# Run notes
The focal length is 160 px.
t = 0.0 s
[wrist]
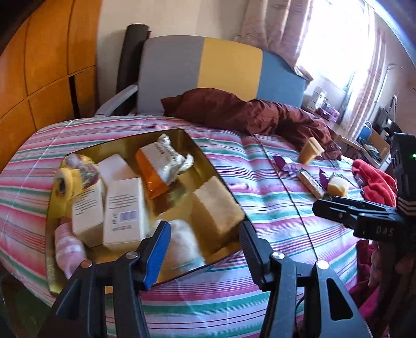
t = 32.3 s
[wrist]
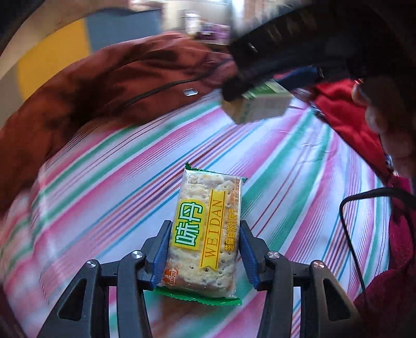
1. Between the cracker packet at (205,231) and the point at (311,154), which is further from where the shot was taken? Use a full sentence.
Of the point at (311,154) and the cracker packet at (205,231), the one sitting further away is the point at (311,154).
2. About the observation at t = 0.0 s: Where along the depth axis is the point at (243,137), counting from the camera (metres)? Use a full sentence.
Relative to the camera, the point at (243,137) sits at a depth of 0.467 m.
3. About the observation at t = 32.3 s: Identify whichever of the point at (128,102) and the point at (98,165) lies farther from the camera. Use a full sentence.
Of the point at (128,102) and the point at (98,165), the one with the larger depth is the point at (128,102).
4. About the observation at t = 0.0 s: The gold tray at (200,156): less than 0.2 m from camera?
no
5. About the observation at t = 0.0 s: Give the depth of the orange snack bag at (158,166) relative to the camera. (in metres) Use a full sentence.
The camera sees the orange snack bag at (158,166) at a depth of 0.232 m.
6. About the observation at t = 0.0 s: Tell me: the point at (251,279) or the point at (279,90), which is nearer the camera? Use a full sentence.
In the depth comparison of the point at (251,279) and the point at (279,90), the closer one is the point at (251,279).
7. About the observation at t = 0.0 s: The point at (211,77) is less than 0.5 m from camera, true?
no
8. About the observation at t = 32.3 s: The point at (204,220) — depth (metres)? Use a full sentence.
From where the picture was taken, the point at (204,220) is about 0.104 m away.
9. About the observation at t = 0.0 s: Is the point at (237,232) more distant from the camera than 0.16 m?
yes
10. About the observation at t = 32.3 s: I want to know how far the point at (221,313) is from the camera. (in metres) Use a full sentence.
The estimated depth of the point at (221,313) from the camera is 0.089 m.
